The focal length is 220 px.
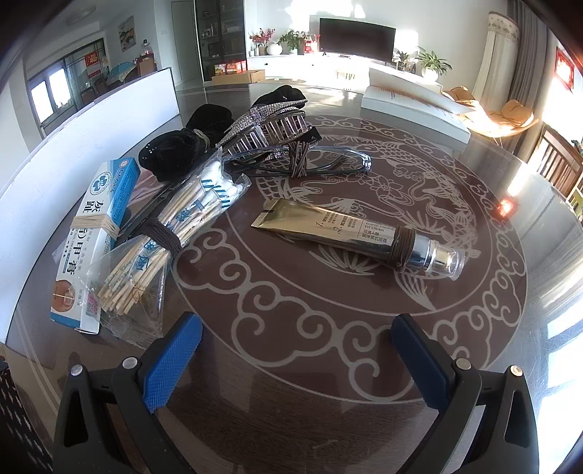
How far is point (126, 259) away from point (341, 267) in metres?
0.128

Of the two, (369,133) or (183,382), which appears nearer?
(183,382)

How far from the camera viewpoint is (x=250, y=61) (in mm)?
2161

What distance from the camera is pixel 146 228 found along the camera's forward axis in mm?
110

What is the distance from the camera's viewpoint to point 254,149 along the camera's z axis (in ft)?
0.559

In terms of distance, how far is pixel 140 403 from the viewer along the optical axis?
0.141ft

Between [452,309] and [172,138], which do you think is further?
[172,138]

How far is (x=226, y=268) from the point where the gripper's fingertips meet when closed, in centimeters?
5.0

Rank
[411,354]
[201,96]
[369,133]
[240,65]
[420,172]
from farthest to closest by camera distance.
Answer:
[240,65], [201,96], [369,133], [420,172], [411,354]

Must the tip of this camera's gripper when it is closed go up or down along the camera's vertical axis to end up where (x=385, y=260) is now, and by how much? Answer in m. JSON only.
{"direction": "up", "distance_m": 0.030}

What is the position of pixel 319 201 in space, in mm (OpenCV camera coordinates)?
(18, -36, 166)

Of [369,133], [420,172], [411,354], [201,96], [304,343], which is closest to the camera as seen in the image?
[411,354]

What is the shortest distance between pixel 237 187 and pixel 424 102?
0.429 m

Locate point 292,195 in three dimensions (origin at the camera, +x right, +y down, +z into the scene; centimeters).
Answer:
(-0.3, -4.2, 17.0)

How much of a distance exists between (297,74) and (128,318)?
10.006 ft

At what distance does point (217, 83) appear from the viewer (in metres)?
2.244

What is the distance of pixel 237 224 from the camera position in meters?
0.152

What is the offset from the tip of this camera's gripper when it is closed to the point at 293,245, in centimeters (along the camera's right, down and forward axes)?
(-0.3, -4.0, 1.3)

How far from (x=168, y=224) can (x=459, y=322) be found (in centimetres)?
18.8

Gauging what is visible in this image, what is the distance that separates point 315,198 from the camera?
0.553ft

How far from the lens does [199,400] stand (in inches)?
3.36

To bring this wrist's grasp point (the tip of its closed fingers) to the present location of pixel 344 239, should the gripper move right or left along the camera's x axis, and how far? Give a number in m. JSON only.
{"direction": "right", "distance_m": 0.027}

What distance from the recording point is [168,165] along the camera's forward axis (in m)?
0.140

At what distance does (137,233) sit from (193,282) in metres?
0.048

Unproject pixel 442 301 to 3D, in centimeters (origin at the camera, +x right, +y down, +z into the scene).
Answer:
(9.3, 3.3, 11.7)

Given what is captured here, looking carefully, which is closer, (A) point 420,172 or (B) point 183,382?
(B) point 183,382

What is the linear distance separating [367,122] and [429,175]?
0.133 m
